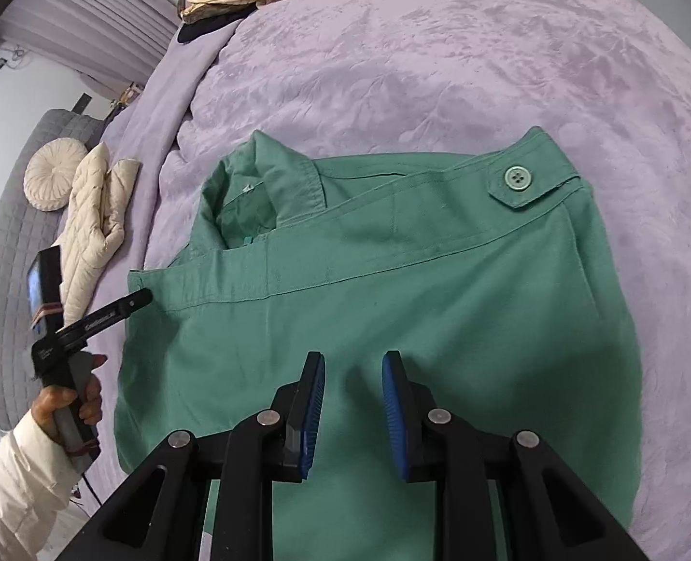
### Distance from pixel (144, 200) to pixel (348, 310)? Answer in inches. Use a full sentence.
Going straight from pixel (348, 310) to pixel (144, 200) covers 16.8 in.

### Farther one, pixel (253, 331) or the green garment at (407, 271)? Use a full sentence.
Of pixel (253, 331) and the green garment at (407, 271), the more remote from the camera is pixel (253, 331).

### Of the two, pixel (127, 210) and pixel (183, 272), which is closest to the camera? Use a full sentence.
Of pixel (127, 210) and pixel (183, 272), the camera is closer to pixel (183, 272).

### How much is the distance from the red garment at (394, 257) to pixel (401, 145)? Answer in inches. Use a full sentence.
I don't see any red garment in this image.

